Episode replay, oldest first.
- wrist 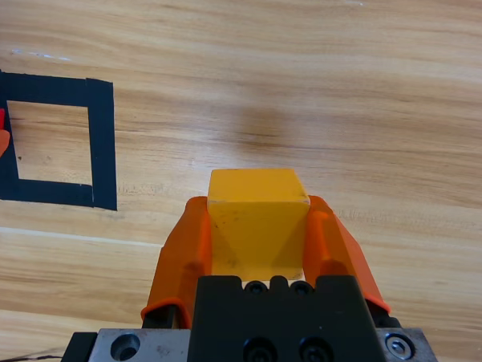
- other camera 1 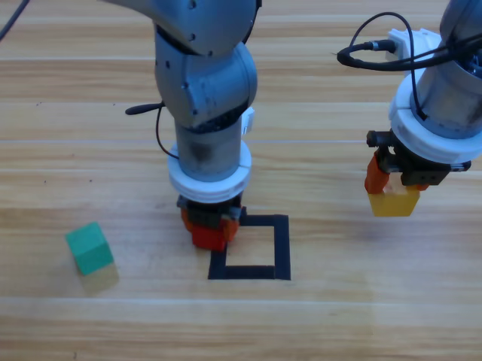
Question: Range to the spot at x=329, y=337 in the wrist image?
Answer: Roughly 6.6 cm from the viewpoint.

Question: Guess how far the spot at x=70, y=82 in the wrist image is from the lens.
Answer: Maybe 23.1 cm.

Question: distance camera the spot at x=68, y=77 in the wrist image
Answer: The spot at x=68, y=77 in the wrist image sits about 22.9 cm away.

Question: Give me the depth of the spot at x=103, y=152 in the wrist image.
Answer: 24.6 cm or so.

